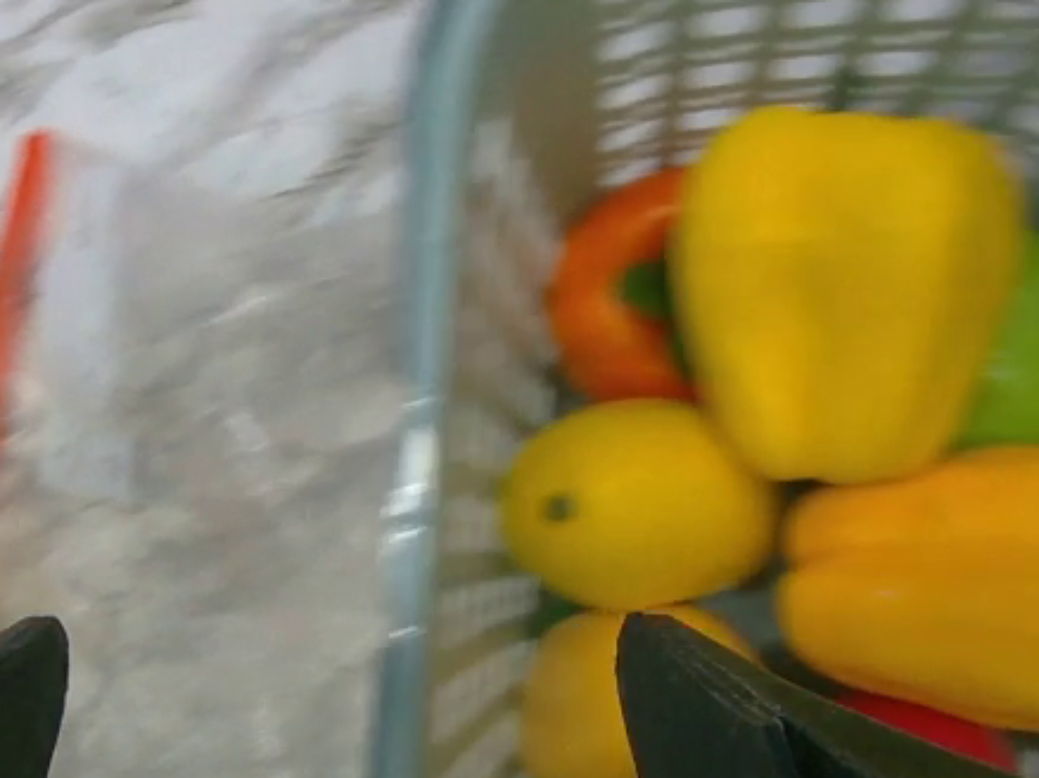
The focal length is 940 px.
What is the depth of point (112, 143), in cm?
40.3
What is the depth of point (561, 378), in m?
0.310
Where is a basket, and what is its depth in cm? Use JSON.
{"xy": [582, 65], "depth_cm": 23.2}
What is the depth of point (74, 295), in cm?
40.5
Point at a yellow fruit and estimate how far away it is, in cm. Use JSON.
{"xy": [629, 508], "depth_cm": 24.4}
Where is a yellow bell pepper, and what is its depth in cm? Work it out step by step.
Location: (845, 243)
Edges: (827, 480), (860, 114)
Span in the image = √((860 - 827)² + (480 - 114)²) = 367 px
Real span ≈ 8.7 cm
Distance from the camera = focal length · real span / span in the image = 940 · 8.7 / 367 = 22.3 cm
